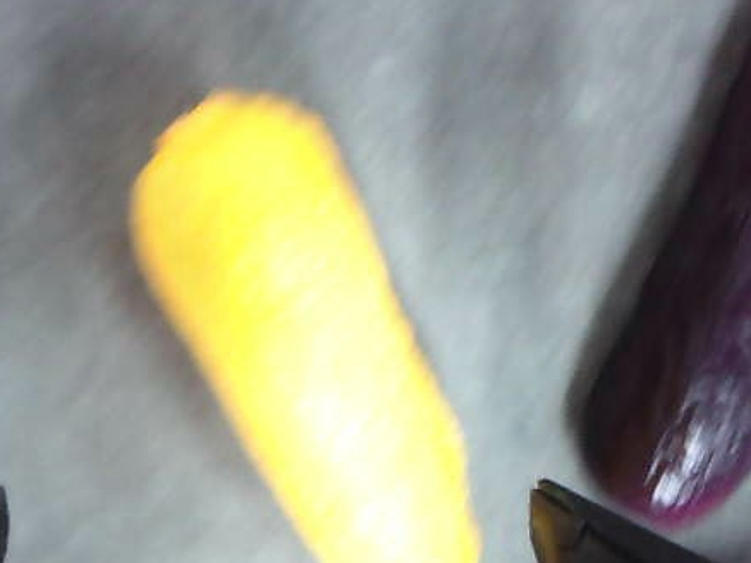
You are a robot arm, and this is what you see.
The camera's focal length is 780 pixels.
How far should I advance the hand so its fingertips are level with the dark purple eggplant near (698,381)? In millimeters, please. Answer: roughly 62 mm
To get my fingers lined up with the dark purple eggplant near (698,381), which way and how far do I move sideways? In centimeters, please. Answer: right: 10.4 cm
